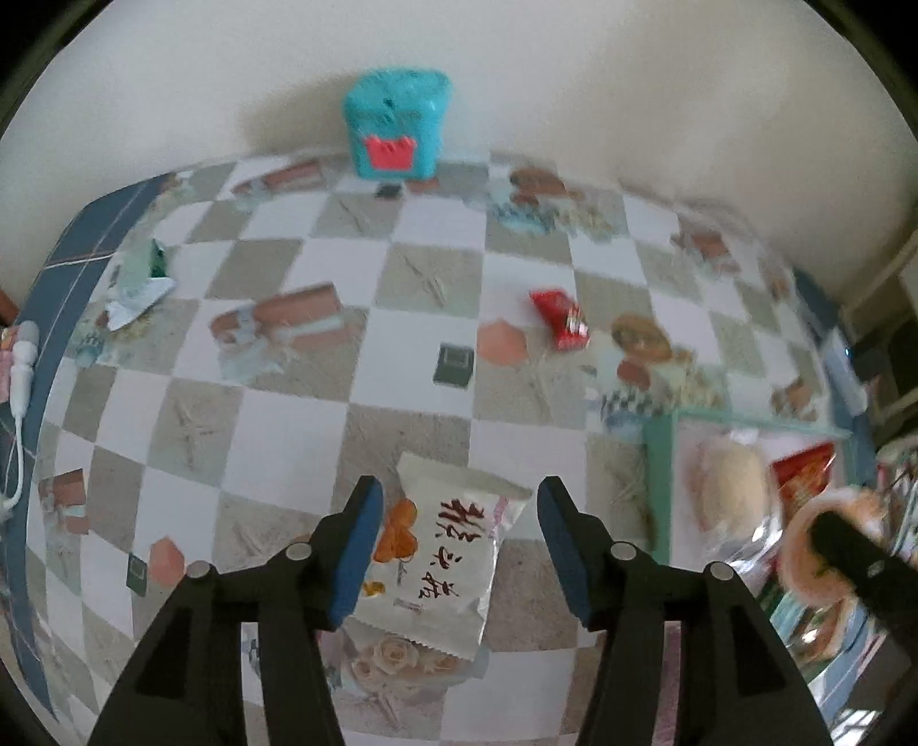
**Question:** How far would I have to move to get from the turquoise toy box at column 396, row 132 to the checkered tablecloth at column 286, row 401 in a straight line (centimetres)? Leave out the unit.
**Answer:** 21.0

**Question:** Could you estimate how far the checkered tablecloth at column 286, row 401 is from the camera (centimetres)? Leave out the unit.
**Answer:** 17.9

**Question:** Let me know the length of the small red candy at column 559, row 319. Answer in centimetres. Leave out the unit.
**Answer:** 4.2

